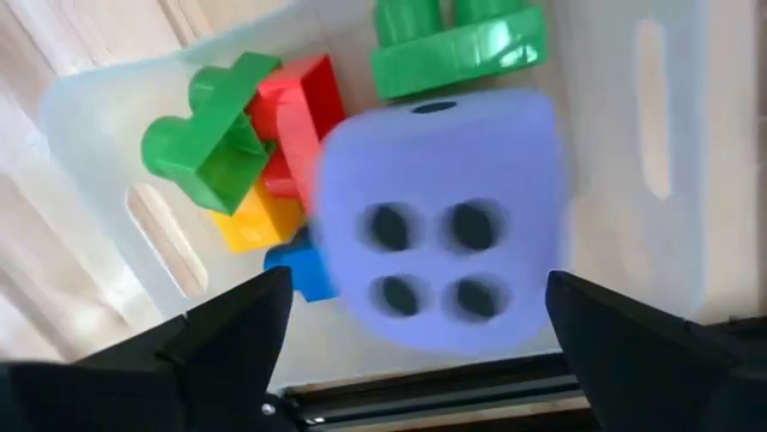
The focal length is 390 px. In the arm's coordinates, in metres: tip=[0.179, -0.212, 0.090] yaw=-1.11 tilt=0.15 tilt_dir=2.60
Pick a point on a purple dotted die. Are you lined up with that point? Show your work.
Purple dotted die: at (440, 187)
Where the gripper would land: (423, 256)
Gap right in the image ≈ 0.004 m
Gap up in the image ≈ 0.022 m
Image right, in the arm's axes = (cos(yaw), sin(yaw)) = (cos(-1.11), sin(-1.11)) = (0.445, -0.896)
Image up, in the arm's axes = (-sin(yaw), cos(yaw)) = (0.896, 0.445)
Move = gap right * image right + gap up * image up = 0.004 * (0.445, -0.896) + 0.022 * (0.896, 0.445) = (0.021, 0.006) m
Goal = tip + move = (0.179, -0.212) + (0.021, 0.006) = (0.200, -0.206) m
Length of the move = sqrt(0.021^2 + 0.006^2) = 0.022 m
Lined up (within 0.02 m)? 0.022 >= 0.02, so no
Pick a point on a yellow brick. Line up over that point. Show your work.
Yellow brick: at (265, 222)
Where the gripper would land: (423, 256)
Gap right in the image ≈ -0.068 m
Gap up in the image ≈ -0.010 m (measured in the arm's xy plane; from this camera angle, the point appears above the landing spot)
Image right, in the arm's axes = (cos(yaw), sin(yaw)) = (cos(-1.11), sin(-1.11)) = (0.445, -0.896)
Image up, in the arm's axes = (-sin(yaw), cos(yaw)) = (0.896, 0.445)
Move = gap right * image right + gap up * image up = -0.068 * (0.445, -0.896) + (-0.010) * (0.896, 0.445) = (-0.039, 0.056) m
Goal = tip + move = (0.179, -0.212) + (-0.039, 0.056) = (0.140, -0.156) m
Length of the move = sqrt((-0.039)^2 + 0.056^2) = 0.068 m
Lined up to begin with (within 0.02 m)? 0.068 >= 0.02, so no
